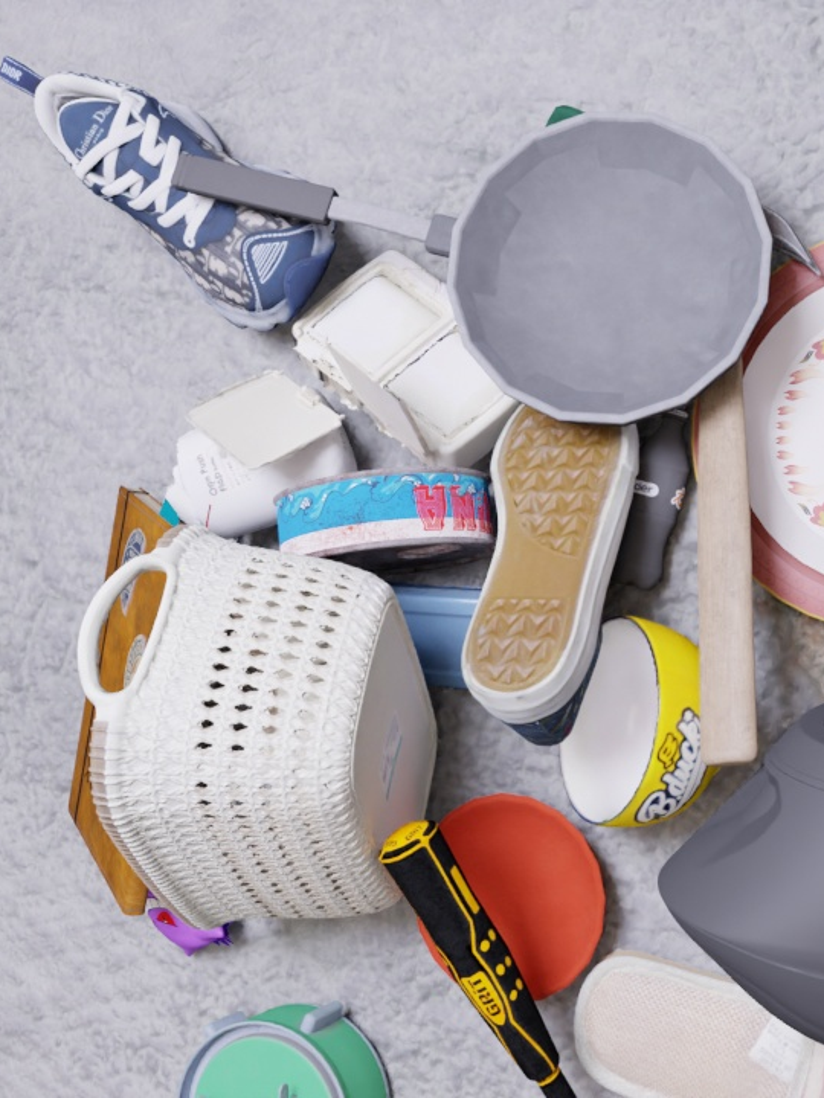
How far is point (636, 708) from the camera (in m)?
0.76
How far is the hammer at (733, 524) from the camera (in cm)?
76.6
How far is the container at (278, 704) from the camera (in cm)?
78.9
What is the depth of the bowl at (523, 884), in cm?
83.9
